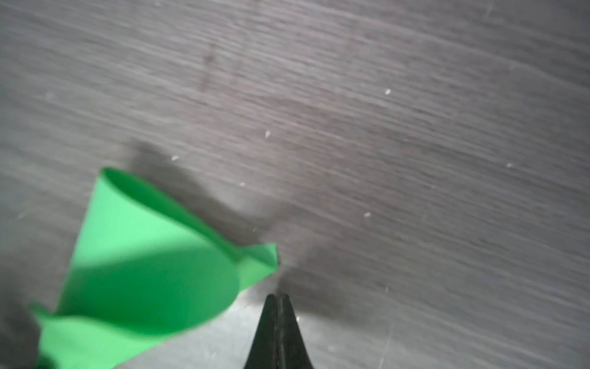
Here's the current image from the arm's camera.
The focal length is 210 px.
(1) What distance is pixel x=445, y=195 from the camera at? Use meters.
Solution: I'd say 0.084 meters.
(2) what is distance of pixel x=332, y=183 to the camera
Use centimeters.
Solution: Approximately 8.8 centimeters.
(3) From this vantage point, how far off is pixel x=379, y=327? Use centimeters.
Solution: Estimated at 9.5 centimeters.
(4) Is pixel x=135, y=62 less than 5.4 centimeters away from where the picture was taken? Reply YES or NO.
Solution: NO
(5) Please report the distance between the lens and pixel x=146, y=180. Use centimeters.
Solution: That's 9.8 centimeters.
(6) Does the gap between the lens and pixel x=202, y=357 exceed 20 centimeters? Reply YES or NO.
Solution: NO
